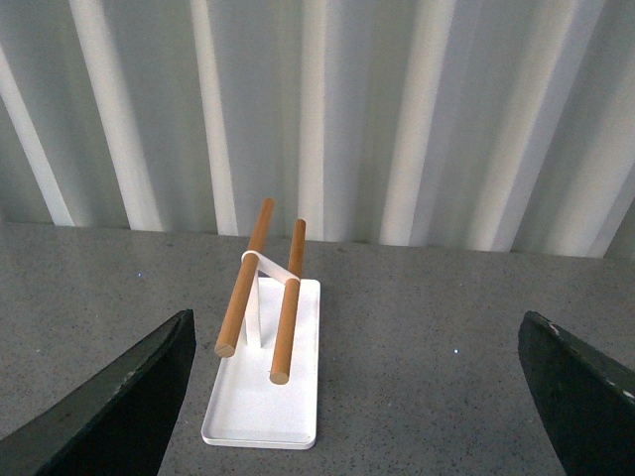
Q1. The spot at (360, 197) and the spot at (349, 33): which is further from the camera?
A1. the spot at (360, 197)

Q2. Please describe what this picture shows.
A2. The picture shows a white stand with a rectangular base supporting two tilted brown rods on a dark grey surface, with a pale, curtain-like backdrop behind it and two dark gripper fingers at the lower left and right edges.

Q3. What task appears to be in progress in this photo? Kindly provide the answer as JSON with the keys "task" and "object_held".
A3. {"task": "approaching or observing a white stand with two brown rods, possibly to manipulate it", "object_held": false}

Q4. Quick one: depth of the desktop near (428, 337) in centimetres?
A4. 49.4 centimetres

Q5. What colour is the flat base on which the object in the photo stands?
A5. The base is white.

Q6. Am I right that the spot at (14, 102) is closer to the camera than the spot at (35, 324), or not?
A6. no

